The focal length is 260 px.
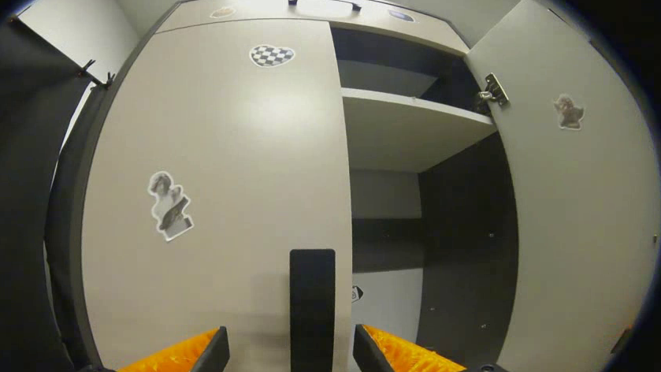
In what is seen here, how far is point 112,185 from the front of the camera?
0.157 metres

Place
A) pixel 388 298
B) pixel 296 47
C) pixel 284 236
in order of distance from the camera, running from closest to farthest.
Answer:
pixel 284 236, pixel 296 47, pixel 388 298

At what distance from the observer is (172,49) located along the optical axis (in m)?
0.212

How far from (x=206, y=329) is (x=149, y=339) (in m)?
0.057

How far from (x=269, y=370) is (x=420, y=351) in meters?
0.127

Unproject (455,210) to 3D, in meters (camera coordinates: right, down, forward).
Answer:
(0.228, 0.043, 0.415)

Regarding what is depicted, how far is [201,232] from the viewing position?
165mm

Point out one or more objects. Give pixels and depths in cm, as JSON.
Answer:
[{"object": "pale double-door shoe cabinet", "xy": [214, 194], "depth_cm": 17.6}]

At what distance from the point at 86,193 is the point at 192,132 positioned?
0.398 ft

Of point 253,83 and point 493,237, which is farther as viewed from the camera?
point 493,237

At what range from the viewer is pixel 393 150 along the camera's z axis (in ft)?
1.361

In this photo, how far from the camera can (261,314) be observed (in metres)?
0.156

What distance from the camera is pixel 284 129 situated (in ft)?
0.665

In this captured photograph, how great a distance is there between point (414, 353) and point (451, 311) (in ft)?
1.236

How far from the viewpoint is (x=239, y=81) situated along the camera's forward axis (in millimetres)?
210

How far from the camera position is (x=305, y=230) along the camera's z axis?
0.182 meters

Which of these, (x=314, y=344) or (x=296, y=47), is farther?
(x=296, y=47)

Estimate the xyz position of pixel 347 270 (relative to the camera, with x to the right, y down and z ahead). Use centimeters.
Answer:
(1.4, 7.1, 17.9)
